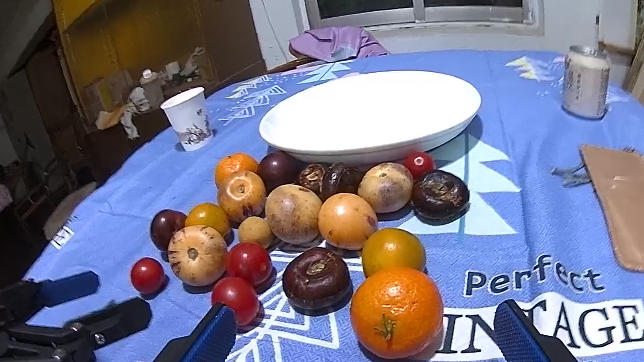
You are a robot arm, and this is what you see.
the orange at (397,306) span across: 4.4 centimeters
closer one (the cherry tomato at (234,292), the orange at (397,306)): the orange
